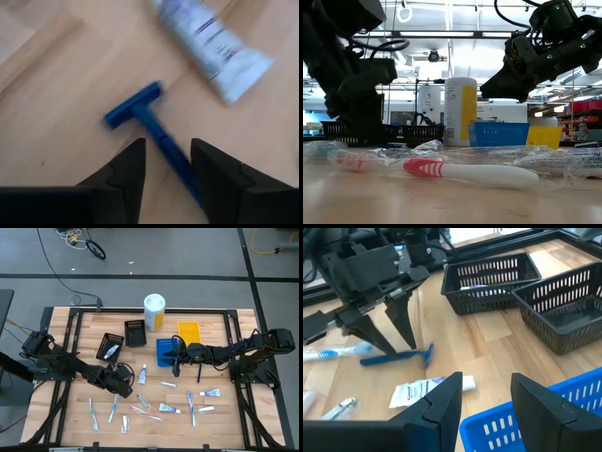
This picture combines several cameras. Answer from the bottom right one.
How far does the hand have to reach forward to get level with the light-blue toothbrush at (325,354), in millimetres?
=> 213 millimeters
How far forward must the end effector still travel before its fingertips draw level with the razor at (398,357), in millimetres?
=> 188 millimeters
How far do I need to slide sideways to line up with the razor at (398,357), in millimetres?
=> Left by 120 millimeters
